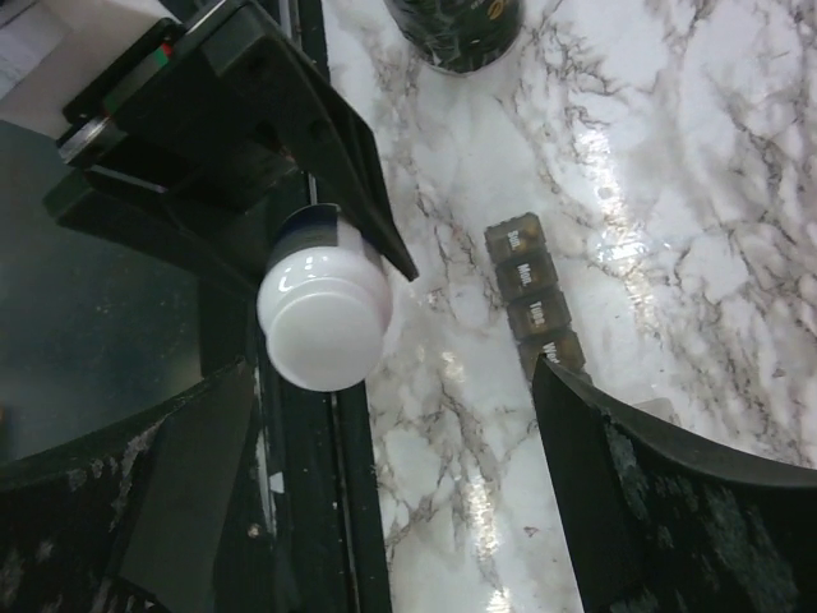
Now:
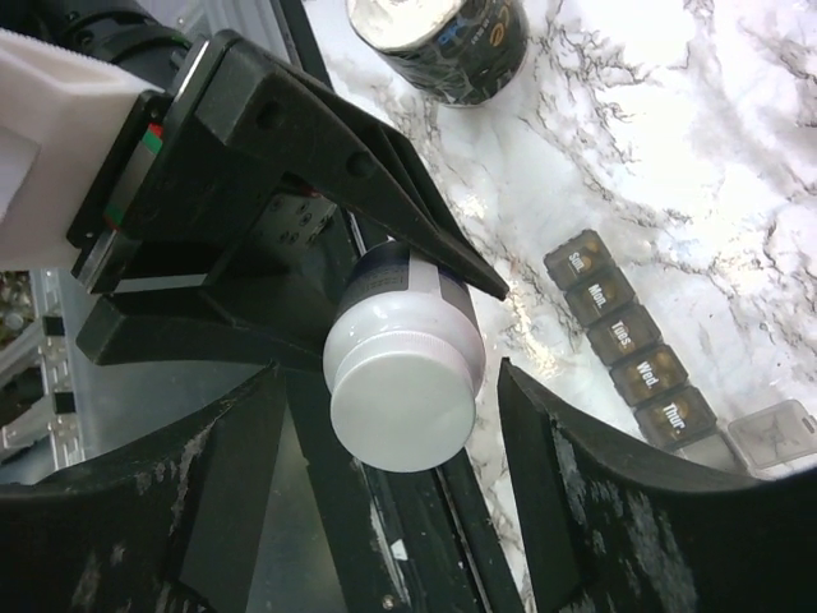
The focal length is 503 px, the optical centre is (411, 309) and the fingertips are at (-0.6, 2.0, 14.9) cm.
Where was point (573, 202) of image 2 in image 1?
[524, 187]
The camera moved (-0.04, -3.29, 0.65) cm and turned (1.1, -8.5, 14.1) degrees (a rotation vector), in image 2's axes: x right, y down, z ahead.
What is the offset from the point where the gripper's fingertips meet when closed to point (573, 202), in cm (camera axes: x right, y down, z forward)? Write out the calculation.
Same point in image 1: (524, 187)
Lens distortion: small
Corrected for the turn = (524, 187) rotated by (-1.1, 8.5, -14.1) degrees = (570, 158)
Parallax in y = 158 - 202 = -44 px
Pixels from centre = 158 - 309 = -151 px
Depth = (focal length * move down - pixels from centre * move ahead) / parallax = (503 * (-3.29) - (-151) * 0.65) / (-44) = (-1654.87 - (-98.15)) / (-44) = -1556.72 / (-44) = 35.4 cm
Right of the camera = (x - centre x) * depth / focal length = (573 - 411) * 35.4 / 503 = 11.4 cm
Down from the camera = (y - centre y) * depth / focal length = (202 - 309) * 35.4 / 503 = -7.5 cm
Offset = (right, down, depth) - fingertips = (11.4, -7.5, 35.4) - (-0.6, 2.0, 14.9) = (12.0, -9.5, 20.5) cm
Between the fingers? no
